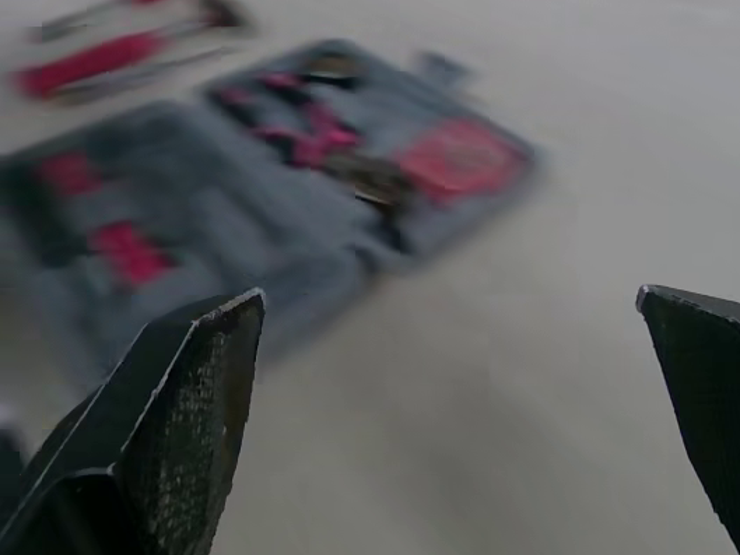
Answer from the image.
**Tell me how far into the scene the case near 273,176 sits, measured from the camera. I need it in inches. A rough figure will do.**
12 inches.

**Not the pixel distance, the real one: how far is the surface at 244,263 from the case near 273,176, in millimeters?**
60 millimeters.

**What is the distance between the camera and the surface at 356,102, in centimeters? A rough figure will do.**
34 centimeters.

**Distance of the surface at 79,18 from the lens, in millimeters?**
465 millimeters.

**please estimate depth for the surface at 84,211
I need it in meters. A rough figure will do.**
0.28 meters.

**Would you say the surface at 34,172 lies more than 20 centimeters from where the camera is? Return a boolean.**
True

